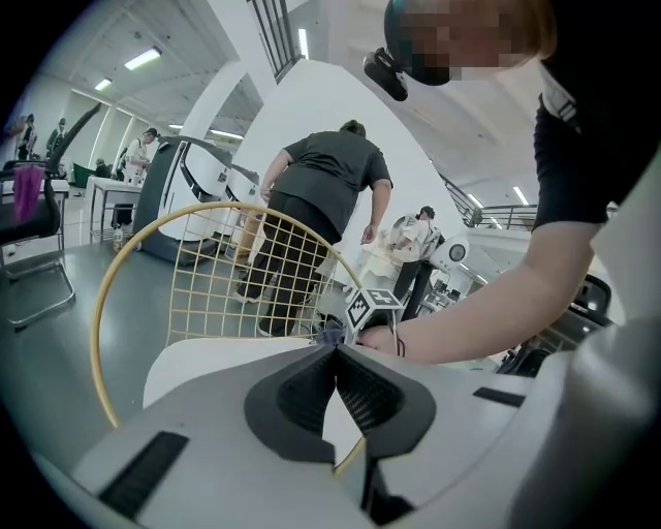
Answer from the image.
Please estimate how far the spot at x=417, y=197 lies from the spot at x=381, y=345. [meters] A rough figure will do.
about 2.6m
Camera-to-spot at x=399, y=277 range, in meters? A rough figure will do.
about 2.0m
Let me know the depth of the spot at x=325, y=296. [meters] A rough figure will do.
about 2.0m
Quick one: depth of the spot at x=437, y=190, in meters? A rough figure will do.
about 2.2m
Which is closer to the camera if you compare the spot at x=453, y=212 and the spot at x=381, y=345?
the spot at x=381, y=345
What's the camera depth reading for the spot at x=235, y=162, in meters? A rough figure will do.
about 1.9m
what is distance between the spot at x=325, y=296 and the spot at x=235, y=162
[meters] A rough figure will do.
about 2.5m
